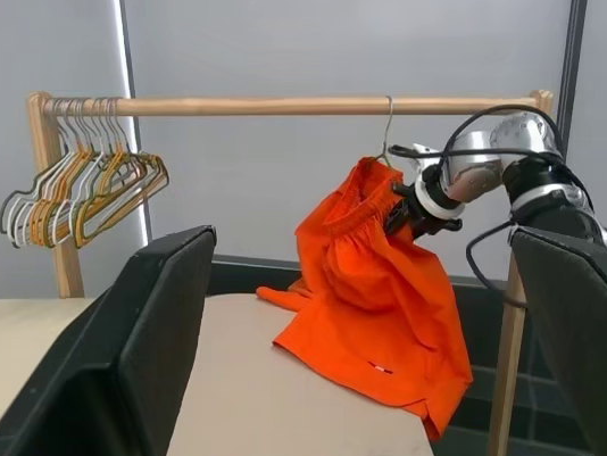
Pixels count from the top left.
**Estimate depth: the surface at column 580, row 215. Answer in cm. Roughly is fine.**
37 cm

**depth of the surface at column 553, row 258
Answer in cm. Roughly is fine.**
9 cm

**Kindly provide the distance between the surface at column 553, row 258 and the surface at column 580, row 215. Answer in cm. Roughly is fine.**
33 cm

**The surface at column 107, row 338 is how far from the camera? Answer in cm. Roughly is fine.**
6 cm

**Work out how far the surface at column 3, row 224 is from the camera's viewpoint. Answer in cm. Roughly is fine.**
67 cm

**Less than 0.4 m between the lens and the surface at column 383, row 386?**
Nope

